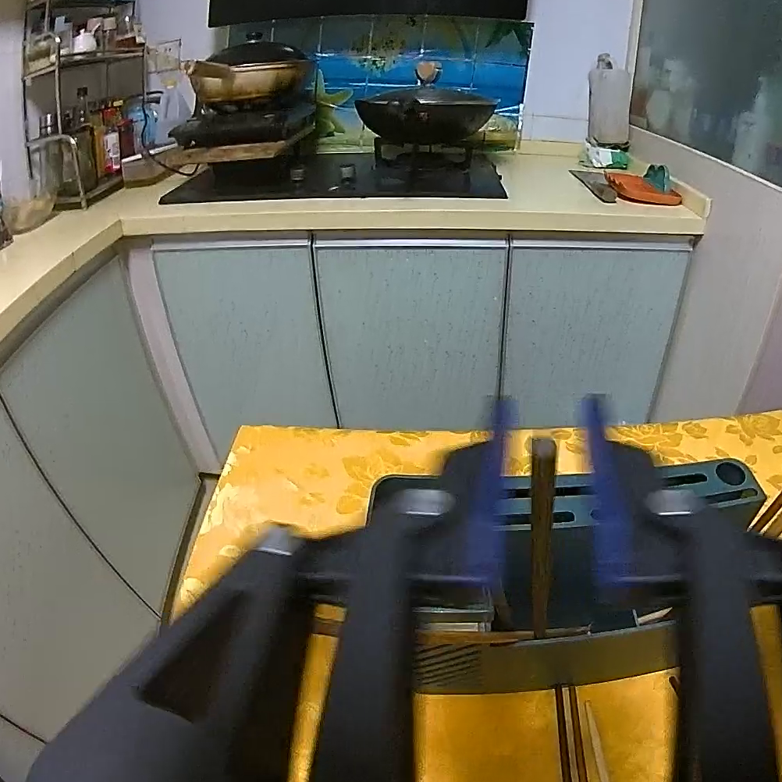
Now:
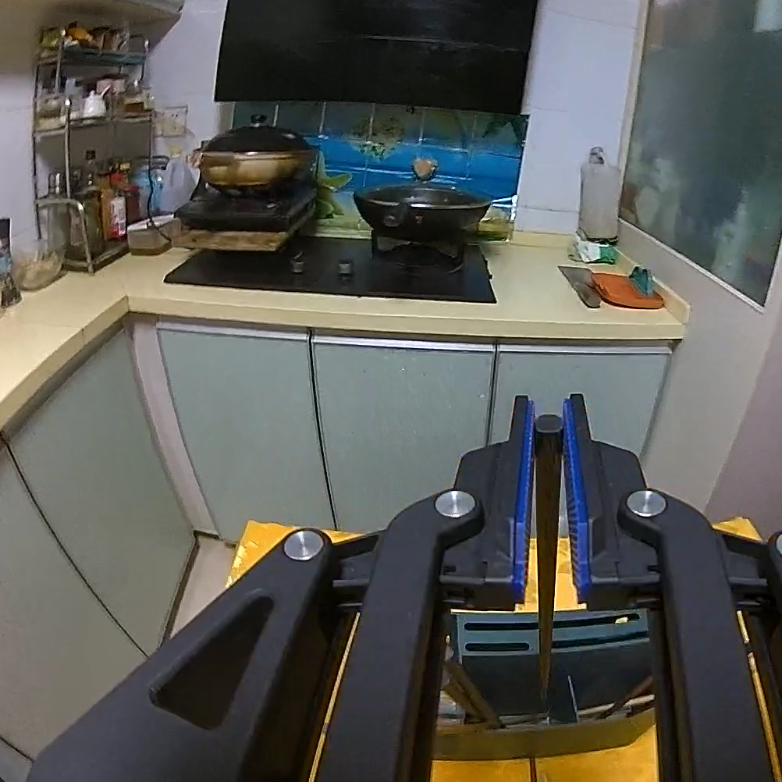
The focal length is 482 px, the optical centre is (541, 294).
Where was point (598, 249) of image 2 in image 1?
[610, 154]
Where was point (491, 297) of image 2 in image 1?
[501, 193]
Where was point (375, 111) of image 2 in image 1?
[374, 26]
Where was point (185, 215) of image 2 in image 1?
[180, 133]
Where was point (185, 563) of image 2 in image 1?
[190, 508]
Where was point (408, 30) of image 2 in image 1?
out of view
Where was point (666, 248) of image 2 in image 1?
[682, 146]
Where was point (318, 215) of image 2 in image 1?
[319, 133]
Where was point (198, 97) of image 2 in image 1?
[191, 30]
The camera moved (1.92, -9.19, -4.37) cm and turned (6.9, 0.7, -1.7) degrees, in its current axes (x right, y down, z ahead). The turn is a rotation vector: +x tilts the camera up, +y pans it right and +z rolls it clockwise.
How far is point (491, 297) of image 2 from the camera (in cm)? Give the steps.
Same point in image 1: (501, 193)
Lens distortion: small
Corrected for the turn = (501, 193) rotated by (-6.9, -0.7, 1.7) degrees = (498, 251)
Shift in y = 251 − 297 = -46 px
Pixels from centre = 251 − 294 = -43 px
Depth = (focal length × move down − pixels from centre × move ahead) / shift = (482 × (-9.19) − (-43) × (-4.37)) / (-46) = (-4429.58 − 187.91) / (-46) = -4617.49 / (-46) = 100.4 cm
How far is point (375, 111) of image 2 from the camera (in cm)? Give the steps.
Same point in image 1: (374, 26)
Lens distortion: too large to triangulate
Estimated depth ≈ 122.6 cm
